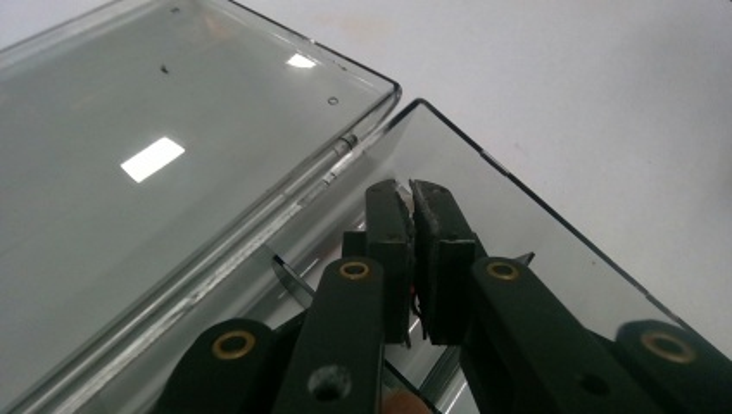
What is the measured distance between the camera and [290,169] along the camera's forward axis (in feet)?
0.470

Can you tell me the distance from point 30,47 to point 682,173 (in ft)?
0.967

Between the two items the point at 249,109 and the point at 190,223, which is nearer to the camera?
the point at 190,223

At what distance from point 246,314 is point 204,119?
0.077 metres

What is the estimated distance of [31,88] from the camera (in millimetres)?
135

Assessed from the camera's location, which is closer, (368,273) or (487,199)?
(368,273)

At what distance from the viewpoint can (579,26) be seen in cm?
21.5

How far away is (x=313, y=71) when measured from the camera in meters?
0.164

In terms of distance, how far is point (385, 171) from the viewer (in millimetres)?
149

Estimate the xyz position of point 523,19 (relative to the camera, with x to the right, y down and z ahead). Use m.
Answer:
(0.089, -0.104, 0.208)

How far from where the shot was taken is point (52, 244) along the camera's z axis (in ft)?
0.384

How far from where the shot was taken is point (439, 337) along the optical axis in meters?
0.084

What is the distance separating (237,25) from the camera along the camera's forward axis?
165mm

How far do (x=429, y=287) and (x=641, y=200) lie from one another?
0.490 feet

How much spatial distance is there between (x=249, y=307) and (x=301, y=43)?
117 millimetres

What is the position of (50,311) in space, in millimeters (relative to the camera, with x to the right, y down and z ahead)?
(-93, 31, 110)

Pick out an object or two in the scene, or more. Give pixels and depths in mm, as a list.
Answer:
- lid (173, 163): 135 mm

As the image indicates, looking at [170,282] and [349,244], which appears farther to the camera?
[170,282]
